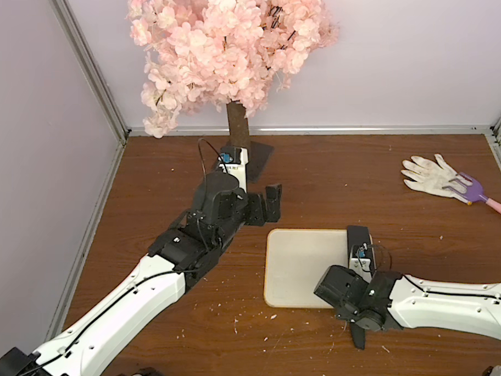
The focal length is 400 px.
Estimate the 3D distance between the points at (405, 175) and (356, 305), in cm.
54.9
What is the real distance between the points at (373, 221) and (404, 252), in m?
0.108
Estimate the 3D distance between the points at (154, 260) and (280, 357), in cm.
41.8
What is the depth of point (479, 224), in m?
1.026
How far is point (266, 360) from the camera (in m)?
0.823
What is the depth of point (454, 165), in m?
1.144
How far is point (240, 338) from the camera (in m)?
0.849
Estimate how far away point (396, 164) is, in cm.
115.2
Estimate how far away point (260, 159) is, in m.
1.166
